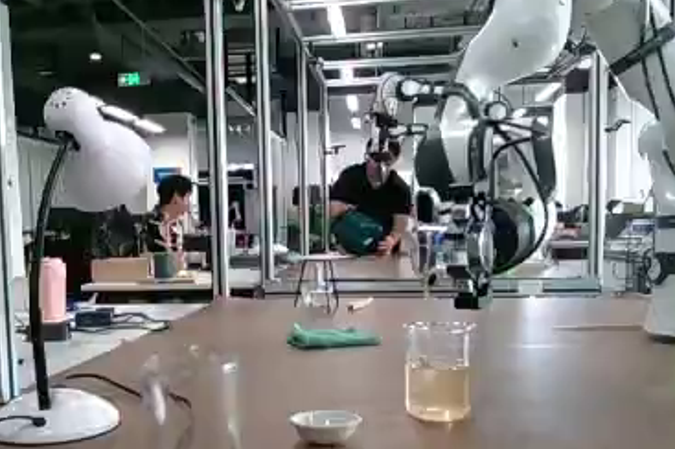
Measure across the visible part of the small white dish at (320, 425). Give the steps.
Physical size ≈ 5.5 cm
Edge pixels: (297, 428), (355, 428)
Apparent size = 355 − 297 = 58 px
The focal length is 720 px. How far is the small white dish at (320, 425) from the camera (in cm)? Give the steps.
Depth = focal length × physical size ÷ apparent size = 720 × 5.5 ÷ 58 = 68.3 cm
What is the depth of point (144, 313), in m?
1.789
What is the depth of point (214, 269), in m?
2.122
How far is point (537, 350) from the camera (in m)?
1.139
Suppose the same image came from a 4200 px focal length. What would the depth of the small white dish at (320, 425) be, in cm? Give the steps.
Depth = focal length × physical size ÷ apparent size = 4200 × 5.5 ÷ 58 = 398.3 cm
